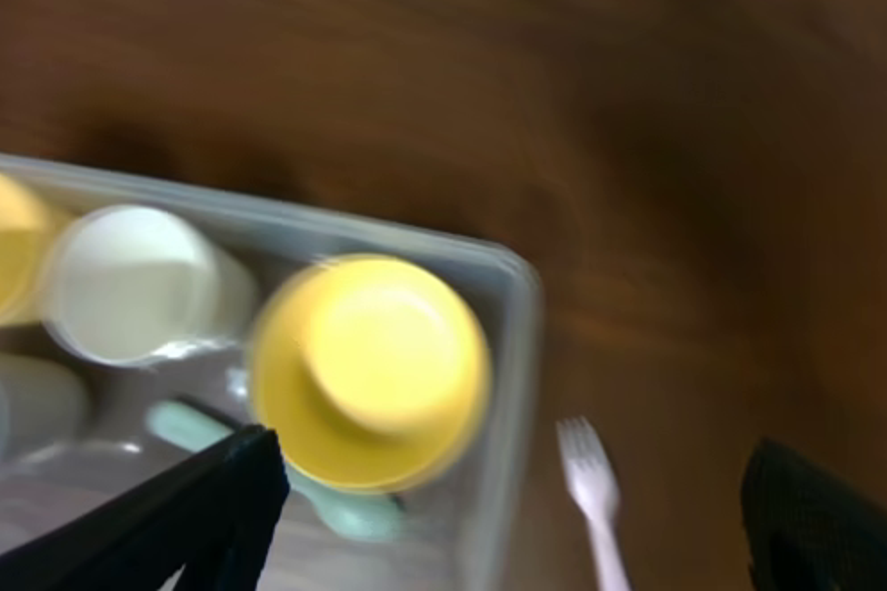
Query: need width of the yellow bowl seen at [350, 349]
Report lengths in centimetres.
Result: It measures about 12.0 cm.
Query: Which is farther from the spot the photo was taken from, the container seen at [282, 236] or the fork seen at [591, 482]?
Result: The fork, by depth.
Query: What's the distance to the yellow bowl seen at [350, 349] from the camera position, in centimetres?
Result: Somewhere near 33.4 cm.
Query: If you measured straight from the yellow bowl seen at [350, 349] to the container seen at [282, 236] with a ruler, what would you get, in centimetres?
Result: ~7.6 cm
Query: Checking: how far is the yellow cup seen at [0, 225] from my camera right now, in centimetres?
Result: Roughly 28.2 cm from the viewpoint.
